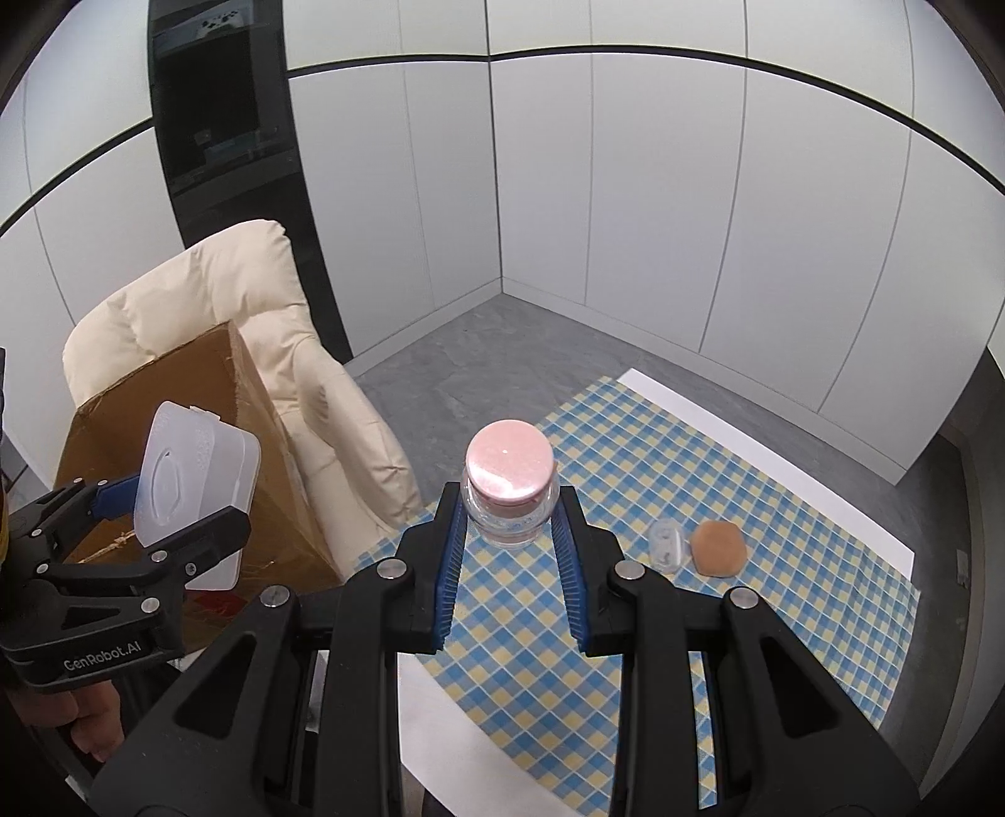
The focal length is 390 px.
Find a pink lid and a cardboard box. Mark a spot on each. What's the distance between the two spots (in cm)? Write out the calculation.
Pink lid: at (510, 460), depth ≈ 9.2 cm
Cardboard box: at (211, 372), depth ≈ 40.5 cm
Difference in the image plane ≈ 39.4 cm
Depth difference = 40.5 − 9.2 = 31.3 cm
Straight-line distance = √(difference in the image plane² + depth difference²) = √(39.4² + 31.3²) = 50.3 cm
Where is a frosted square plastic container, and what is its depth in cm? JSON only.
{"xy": [200, 464], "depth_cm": 12.2}
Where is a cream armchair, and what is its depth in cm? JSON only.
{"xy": [239, 276], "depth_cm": 51.4}
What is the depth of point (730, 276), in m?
0.969
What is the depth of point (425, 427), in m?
1.134
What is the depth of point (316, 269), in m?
1.016
